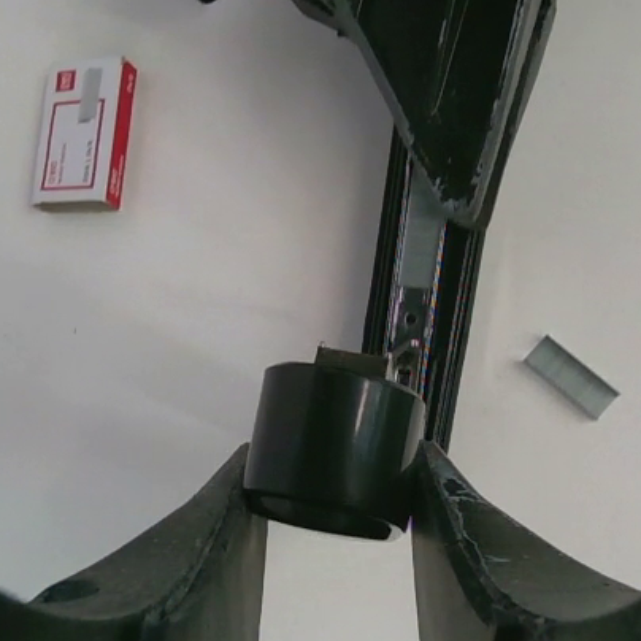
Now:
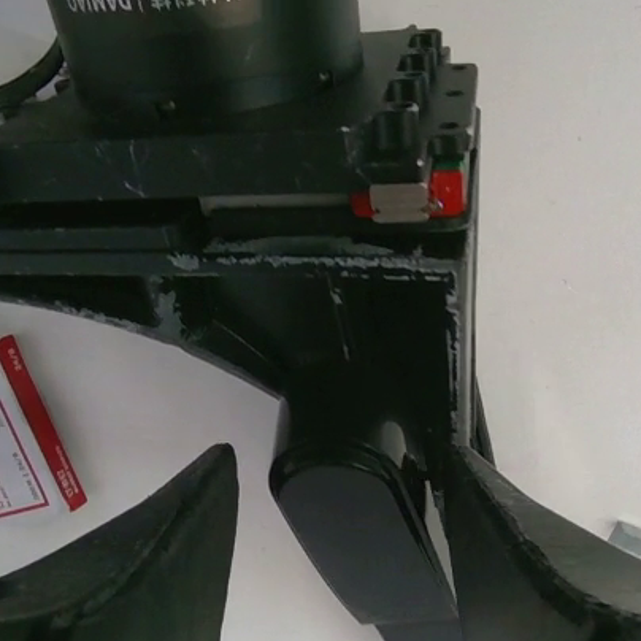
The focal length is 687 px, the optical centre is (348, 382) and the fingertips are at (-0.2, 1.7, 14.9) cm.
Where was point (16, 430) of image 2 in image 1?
[102, 125]
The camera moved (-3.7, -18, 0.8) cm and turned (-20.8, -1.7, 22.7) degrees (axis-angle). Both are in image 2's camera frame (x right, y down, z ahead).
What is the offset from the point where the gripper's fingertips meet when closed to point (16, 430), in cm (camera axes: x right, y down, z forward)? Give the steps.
Match in image 1: (102, 125)
Lens distortion: small
Without the rotation = (102, 125) rotated by (20.8, 1.7, -22.7) degrees = (-72, -58)
Parallax in y = -58 − 430 = -488 px
Pixels from centre = -58 − 382 = -440 px
Depth = (focal length × move down − pixels from centre × move ahead) ÷ parallax = (687 × (-18) − (-440) × 0.8) ÷ (-488) = (-12366 − (-352)) ÷ (-488) = -12014 ÷ (-488) = 24.6 cm
Right of the camera = (x − centre x) × depth ÷ focal length = (16 − 348) × 24.6 ÷ 687 = -11.9 cm
Down from the camera = (y − centre y) × depth ÷ focal length = (430 − 382) × 24.6 ÷ 687 = 1.7 cm
Offset = (right, down, depth) − fingertips = (-11.9, 1.7, 24.6) − (-0.2, 1.7, 14.9) = (-11.7, 0.0, 9.7) cm
Would closing now pinch that exact spot? no
